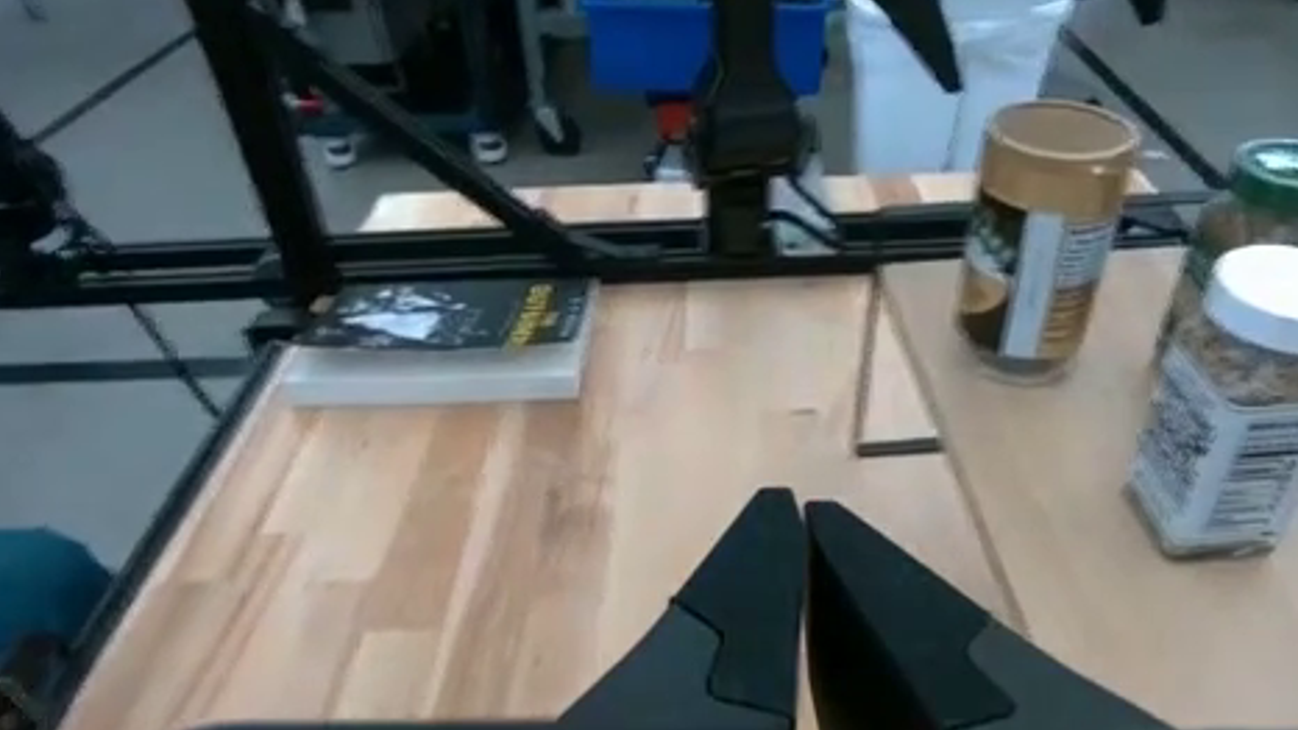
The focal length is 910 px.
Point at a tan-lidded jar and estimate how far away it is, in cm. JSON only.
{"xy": [1057, 160], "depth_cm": 34.8}
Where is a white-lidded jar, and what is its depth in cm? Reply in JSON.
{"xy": [1260, 383], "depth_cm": 27.7}
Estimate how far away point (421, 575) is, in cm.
52.3
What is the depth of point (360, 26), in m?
2.578
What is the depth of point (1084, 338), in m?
0.404
